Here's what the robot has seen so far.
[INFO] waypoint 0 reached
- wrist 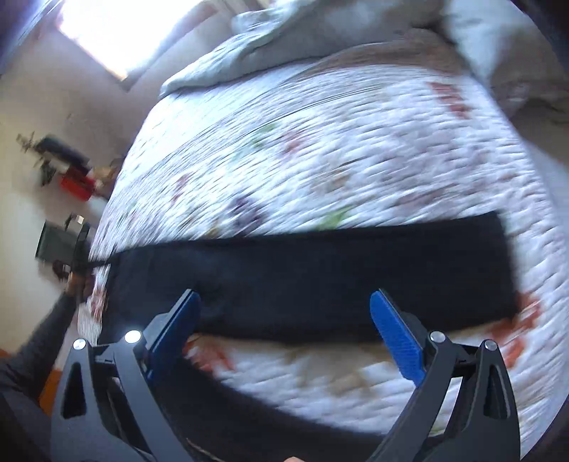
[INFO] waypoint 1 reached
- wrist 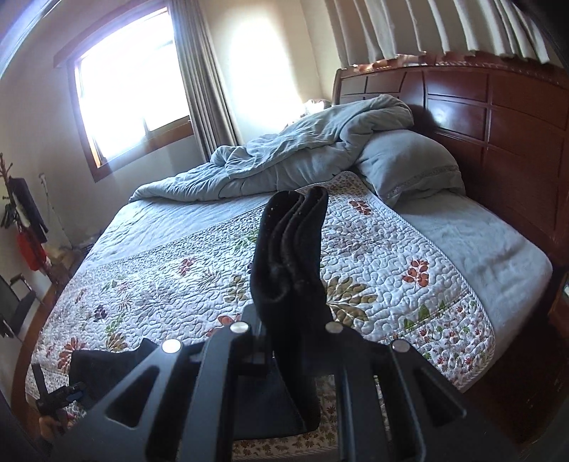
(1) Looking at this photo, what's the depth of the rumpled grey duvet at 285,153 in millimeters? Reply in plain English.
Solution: Close to 850 mm.
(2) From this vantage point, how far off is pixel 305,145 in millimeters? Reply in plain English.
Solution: Roughly 821 mm.
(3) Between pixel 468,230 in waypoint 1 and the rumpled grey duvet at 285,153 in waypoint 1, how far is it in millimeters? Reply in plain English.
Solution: Looks like 727 mm.
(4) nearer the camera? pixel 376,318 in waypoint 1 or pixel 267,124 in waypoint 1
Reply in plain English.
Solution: It looks like pixel 376,318 in waypoint 1 is nearer.
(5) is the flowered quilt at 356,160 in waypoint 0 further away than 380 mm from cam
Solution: no
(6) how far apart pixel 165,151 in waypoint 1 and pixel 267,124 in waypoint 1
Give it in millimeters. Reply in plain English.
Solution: They're about 1077 mm apart.
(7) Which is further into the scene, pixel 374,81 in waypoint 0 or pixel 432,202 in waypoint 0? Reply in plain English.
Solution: Looks like pixel 374,81 in waypoint 0.
